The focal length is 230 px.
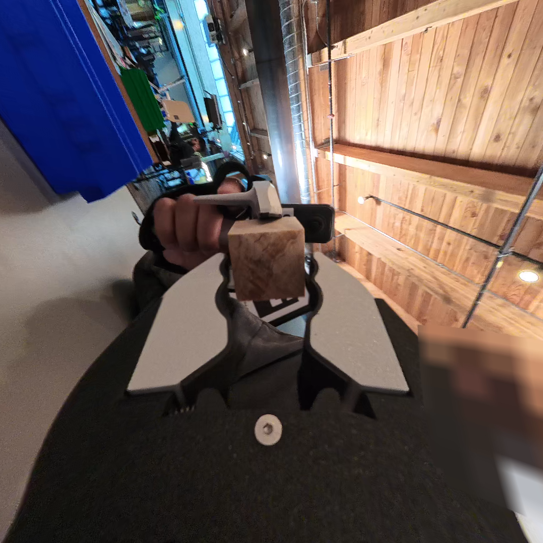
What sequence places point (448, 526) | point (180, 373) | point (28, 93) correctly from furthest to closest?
1. point (28, 93)
2. point (180, 373)
3. point (448, 526)

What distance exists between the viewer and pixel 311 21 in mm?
3202

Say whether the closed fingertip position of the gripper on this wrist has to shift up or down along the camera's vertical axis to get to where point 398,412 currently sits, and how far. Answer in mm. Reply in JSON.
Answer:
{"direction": "down", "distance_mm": 44}

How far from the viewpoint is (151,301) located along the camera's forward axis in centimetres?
35.4

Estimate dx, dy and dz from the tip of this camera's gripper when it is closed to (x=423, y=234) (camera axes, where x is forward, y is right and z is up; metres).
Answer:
(2.969, 2.074, 0.495)

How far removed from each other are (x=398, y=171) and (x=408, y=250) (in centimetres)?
129.0

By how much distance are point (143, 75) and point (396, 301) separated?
4472 millimetres

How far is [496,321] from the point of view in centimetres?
238.5

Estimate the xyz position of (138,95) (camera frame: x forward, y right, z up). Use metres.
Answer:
(1.316, -0.767, 1.017)

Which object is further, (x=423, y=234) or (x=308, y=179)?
(x=308, y=179)

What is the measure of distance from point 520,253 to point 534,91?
1318 mm

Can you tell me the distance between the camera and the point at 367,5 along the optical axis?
263.9 centimetres

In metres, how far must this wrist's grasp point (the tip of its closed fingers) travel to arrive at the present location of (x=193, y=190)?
0.157

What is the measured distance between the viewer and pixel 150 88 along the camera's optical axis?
1.321 metres

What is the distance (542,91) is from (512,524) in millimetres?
2873

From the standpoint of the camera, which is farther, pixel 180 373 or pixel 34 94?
pixel 34 94

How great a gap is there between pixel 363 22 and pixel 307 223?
13.175ft

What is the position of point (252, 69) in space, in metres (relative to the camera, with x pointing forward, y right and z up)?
(4.977, -0.417, 4.409)

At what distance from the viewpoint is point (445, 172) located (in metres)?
2.263

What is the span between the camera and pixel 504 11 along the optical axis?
1.698 meters

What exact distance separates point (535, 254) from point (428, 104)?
1804mm

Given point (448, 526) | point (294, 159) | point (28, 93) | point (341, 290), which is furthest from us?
point (294, 159)

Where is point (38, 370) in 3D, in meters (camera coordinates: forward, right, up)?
(0.176, -0.181, -0.077)

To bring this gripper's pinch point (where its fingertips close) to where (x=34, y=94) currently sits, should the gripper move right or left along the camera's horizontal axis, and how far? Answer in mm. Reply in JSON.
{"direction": "left", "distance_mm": 246}

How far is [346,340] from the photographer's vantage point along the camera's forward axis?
7.4 centimetres

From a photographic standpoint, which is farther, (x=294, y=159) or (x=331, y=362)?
(x=294, y=159)

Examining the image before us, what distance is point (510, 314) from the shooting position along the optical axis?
7.737 feet
